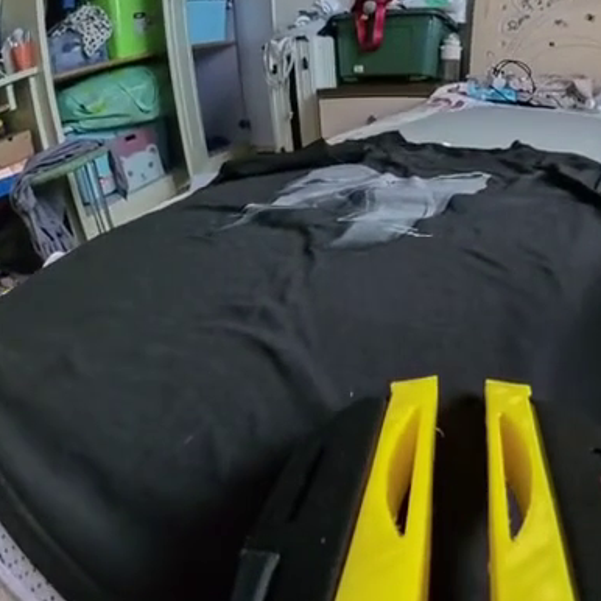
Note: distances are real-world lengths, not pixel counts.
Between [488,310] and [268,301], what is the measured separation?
0.518 ft

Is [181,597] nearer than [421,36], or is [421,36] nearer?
[181,597]

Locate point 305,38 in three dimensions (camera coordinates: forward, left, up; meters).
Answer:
(2.131, 0.061, 1.322)

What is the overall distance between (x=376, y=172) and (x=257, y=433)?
479 millimetres

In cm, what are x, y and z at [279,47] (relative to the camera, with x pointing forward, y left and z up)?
(219.7, 18.9, 129.8)

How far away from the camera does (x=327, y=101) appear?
6.991 feet

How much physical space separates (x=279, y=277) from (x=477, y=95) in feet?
5.673

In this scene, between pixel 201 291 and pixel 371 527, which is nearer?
pixel 371 527

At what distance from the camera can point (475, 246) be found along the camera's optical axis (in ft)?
1.158

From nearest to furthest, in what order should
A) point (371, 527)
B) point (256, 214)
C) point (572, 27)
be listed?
point (371, 527) < point (256, 214) < point (572, 27)

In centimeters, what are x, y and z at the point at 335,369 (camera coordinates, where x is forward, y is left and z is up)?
(25.1, -1.9, -3.9)

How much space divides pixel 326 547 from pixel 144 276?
0.398 metres

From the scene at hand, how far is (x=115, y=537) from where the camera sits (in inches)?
7.38

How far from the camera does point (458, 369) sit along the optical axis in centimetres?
22.8

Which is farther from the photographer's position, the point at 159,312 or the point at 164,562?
the point at 159,312

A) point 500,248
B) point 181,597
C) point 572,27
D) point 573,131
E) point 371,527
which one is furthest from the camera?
point 572,27

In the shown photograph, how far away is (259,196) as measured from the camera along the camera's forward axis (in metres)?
0.581

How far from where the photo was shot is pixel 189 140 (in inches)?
101.38

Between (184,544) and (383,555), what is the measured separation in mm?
143

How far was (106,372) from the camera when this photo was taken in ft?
0.978

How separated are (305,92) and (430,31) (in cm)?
68.4

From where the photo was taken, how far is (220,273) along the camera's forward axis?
1.303ft

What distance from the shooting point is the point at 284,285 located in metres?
0.350
